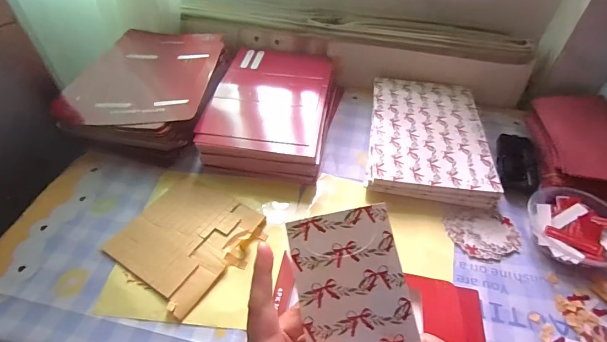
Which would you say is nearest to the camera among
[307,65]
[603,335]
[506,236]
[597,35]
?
[603,335]

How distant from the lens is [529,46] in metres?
0.612

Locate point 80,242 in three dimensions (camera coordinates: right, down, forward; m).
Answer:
(-0.288, 0.093, 0.452)

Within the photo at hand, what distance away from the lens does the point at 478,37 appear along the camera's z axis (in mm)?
643

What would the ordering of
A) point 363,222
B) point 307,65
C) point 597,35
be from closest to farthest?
point 363,222, point 307,65, point 597,35

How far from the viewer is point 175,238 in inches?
17.94

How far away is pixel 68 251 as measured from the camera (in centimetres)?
44.1

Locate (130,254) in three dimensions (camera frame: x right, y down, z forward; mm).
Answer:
(-218, 105, 442)

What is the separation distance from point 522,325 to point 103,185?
0.572 m

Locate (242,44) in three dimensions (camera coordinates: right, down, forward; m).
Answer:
(-0.122, -0.253, 0.700)

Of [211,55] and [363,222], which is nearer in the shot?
[363,222]

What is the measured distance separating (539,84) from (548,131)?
0.163m

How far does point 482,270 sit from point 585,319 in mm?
111

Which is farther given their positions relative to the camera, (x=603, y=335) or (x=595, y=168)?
(x=595, y=168)

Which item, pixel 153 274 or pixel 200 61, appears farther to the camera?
pixel 200 61

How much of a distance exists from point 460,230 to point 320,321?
28.5cm

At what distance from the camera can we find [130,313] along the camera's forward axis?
39.4 centimetres

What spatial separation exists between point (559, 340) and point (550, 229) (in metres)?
0.134

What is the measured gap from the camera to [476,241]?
1.509 ft

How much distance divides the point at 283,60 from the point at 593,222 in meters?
0.537

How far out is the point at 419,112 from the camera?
0.595 m

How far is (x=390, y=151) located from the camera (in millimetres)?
525

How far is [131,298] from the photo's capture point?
402 mm
